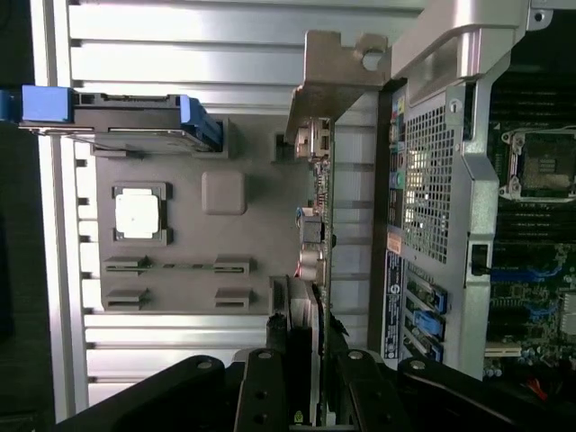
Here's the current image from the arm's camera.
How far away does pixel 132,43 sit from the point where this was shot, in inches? Approximately 14.1in.
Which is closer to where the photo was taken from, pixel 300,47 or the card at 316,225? The card at 316,225 is closer.
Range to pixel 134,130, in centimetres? Estimated at 21.6cm.
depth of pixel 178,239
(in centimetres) Around 37.0cm.
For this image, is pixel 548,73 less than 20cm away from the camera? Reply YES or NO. NO
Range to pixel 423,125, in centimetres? Estimated at 28.6cm.
